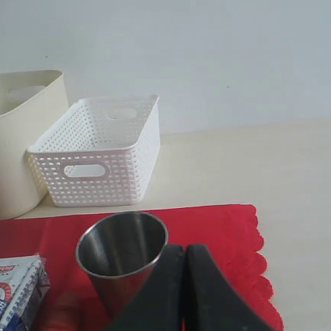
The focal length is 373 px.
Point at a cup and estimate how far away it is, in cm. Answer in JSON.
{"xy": [122, 254], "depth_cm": 36.0}
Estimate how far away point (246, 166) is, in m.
0.569
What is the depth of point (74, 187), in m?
0.491
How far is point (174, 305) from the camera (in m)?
0.081
